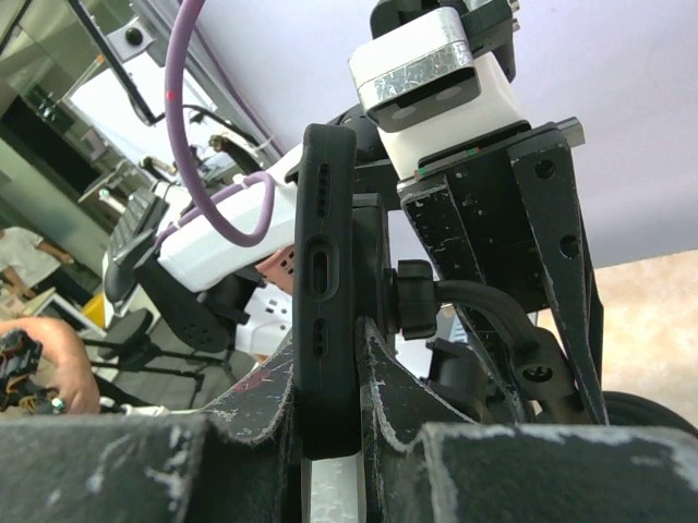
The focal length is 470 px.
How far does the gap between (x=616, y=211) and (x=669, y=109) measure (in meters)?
0.151

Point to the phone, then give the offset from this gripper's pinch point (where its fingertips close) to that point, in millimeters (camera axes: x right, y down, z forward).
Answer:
(324, 241), offset (-2, -26, -42)

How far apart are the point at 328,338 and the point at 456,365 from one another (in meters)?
0.396

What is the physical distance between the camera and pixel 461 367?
47.1cm

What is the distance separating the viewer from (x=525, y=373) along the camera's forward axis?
0.188 metres

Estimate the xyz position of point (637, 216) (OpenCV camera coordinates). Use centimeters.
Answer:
(38.3, -6.0, 62.2)

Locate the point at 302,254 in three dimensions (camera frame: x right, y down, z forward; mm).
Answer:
(-10, -2, 105)

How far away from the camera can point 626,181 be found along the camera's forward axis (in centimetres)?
59.4

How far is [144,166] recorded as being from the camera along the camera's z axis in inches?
104.43

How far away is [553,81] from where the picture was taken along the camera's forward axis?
54.0 cm

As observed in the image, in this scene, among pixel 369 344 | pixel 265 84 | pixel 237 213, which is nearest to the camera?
pixel 369 344

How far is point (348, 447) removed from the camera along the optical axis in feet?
0.321

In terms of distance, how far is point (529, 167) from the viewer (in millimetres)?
182

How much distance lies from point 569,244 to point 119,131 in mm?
3468

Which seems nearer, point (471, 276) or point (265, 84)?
point (471, 276)

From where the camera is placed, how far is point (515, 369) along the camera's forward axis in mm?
187

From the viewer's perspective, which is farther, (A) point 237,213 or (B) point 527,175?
(A) point 237,213

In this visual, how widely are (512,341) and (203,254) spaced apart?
29.8cm
